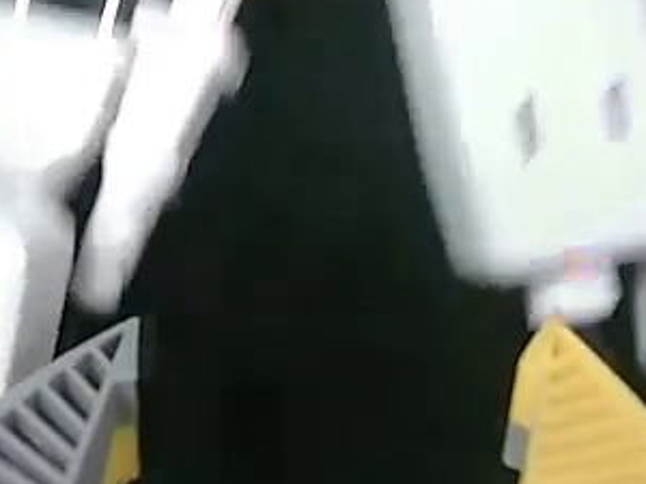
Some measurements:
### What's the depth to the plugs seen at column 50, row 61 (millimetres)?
127 mm, roughly.

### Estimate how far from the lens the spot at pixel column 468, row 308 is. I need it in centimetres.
The camera is 14.8 cm from the spot at pixel column 468, row 308.

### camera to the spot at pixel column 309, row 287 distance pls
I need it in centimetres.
Estimated at 14.4 cm.

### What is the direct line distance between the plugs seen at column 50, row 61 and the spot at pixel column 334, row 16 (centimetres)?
The distance is about 4.3 cm.

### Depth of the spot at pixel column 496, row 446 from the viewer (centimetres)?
Maybe 14.8 cm.

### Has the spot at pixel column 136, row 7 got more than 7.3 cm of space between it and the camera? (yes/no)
Yes

